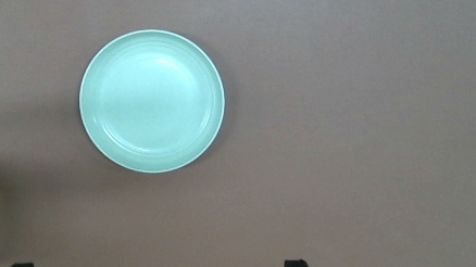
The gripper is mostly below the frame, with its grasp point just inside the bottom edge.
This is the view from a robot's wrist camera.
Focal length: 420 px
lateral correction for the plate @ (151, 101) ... Left.
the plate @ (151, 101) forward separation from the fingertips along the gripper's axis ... 44.3 centimeters.
